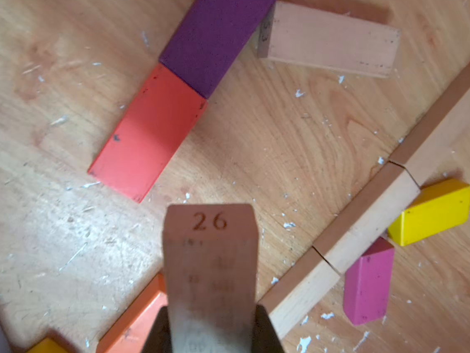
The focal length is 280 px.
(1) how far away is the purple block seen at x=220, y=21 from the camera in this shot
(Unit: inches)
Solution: 5.0 in
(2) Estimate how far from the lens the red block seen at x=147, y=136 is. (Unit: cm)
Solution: 13.5 cm
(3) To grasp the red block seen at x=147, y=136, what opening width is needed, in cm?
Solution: 2.9 cm
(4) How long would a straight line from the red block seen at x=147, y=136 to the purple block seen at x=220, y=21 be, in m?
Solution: 0.061 m
